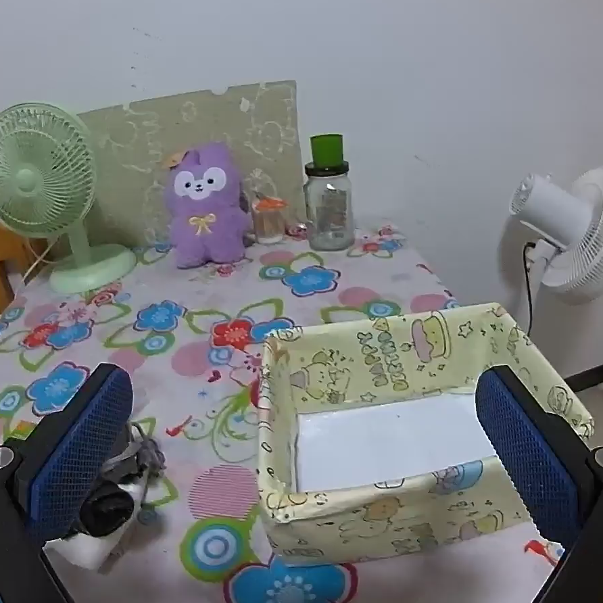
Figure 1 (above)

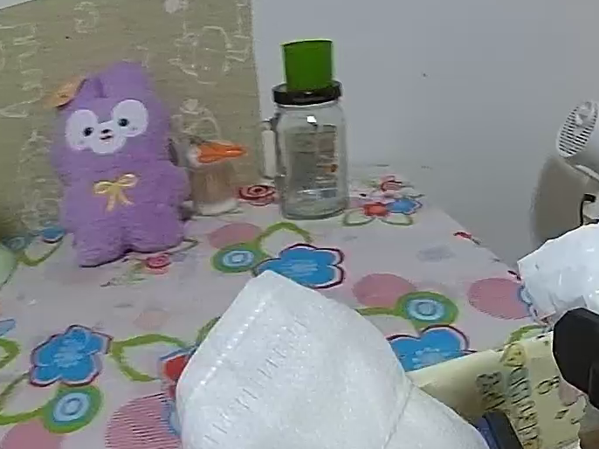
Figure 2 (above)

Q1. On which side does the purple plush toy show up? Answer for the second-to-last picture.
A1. left

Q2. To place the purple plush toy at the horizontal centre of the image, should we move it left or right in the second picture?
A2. right

